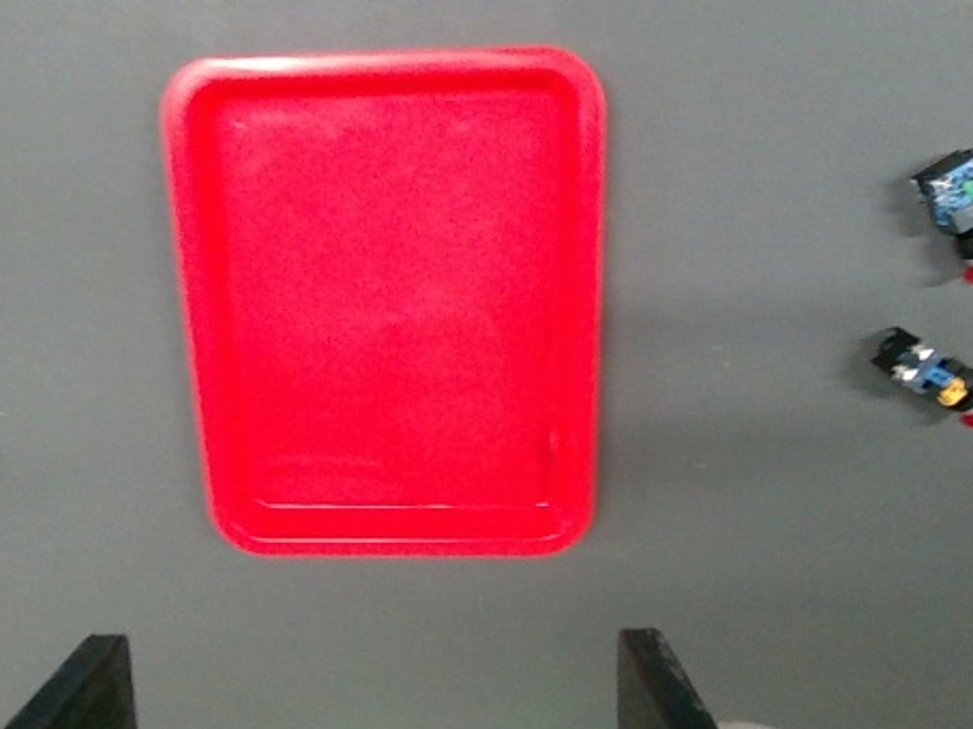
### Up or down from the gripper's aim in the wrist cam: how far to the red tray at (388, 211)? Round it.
A correction of 13 cm up.

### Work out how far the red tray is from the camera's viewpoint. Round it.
Its depth is about 54 cm.

